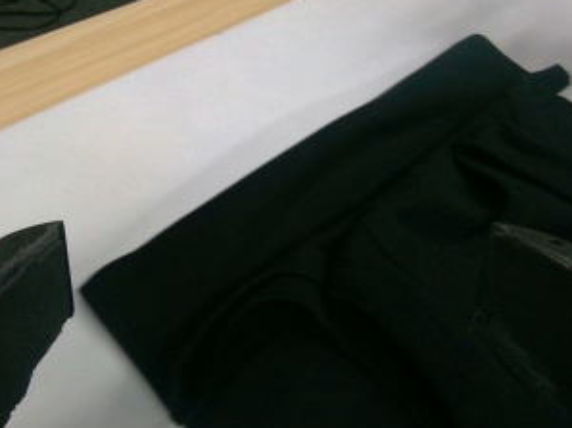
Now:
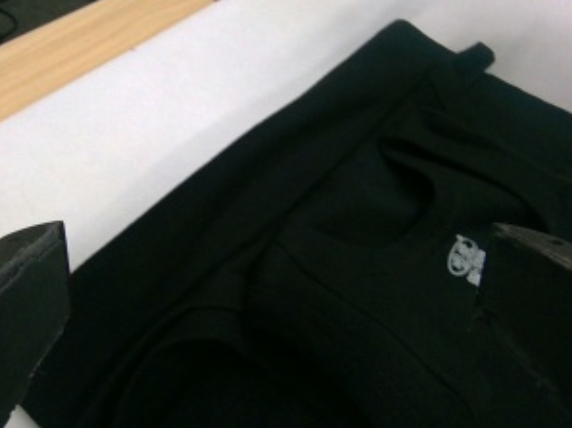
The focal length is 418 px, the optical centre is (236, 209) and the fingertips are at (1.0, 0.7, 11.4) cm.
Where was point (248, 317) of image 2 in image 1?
[328, 289]
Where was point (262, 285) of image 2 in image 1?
[344, 261]
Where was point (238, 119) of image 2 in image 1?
[317, 111]
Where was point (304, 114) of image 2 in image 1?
[381, 114]
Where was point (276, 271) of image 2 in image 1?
[359, 250]
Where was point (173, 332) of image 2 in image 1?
[263, 292]
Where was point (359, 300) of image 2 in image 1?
[433, 288]
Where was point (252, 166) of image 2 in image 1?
[332, 155]
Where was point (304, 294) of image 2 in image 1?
[382, 275]
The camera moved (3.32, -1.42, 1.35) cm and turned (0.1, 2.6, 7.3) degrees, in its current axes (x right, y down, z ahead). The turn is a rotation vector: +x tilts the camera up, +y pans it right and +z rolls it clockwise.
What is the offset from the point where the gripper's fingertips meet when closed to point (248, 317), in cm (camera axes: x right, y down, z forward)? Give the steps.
Same point in image 1: (328, 289)
Lens distortion: small
With the camera's turn undone = (328, 289) rotated by (-0.1, -2.6, -7.3) degrees = (318, 278)
Shift in x = 318 − 248 = 70 px
Pixels from centre = 318 − 236 = 82 px
Depth = (focal length × move right − pixels from centre × move ahead) / shift = (418 × 3.32 − 82 × 1.35) / 70 = (1387.76 − 110.7) / 70 = 1277.06 / 70 = 18.2 cm
Right of the camera = (x − centre x) × depth / focal length = (248 − 236) × 18.2 / 418 = 0.5 cm
Down from the camera = (y − centre y) × depth / focal length = (317 − 209) × 18.2 / 418 = 4.7 cm
Offset = (right, down, depth) − fingertips = (0.5, 4.7, 18.2) − (1.0, 0.7, 11.4) = (-0.5, 4.0, 6.8) cm
Would closing now pinch that exact spot? no
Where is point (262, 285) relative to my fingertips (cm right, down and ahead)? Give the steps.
Same point in image 1: (344, 261)
Lens distortion: small
With the camera's turn undone = (344, 261) rotated by (-0.1, -2.6, -7.3) degrees = (330, 248)
Shift in x = 330 − 262 = 68 px
Pixels from centre = 330 − 236 = 94 px
Depth = (focal length × move right − pixels from centre × move ahead) / shift = (418 × 3.32 − 94 × 1.35) / 68 = (1387.76 − 126.9) / 68 = 1260.86 / 68 = 18.5 cm
Right of the camera = (x − centre x) × depth / focal length = (262 − 236) × 18.5 / 418 = 1.2 cm
Down from the camera = (y − centre y) × depth / focal length = (285 − 209) × 18.5 / 418 = 3.4 cm
Offset = (right, down, depth) − fingertips = (1.2, 3.4, 18.5) − (1.0, 0.7, 11.4) = (0.2, 2.7, 7.1) cm
Would closing now pinch that exact spot? no
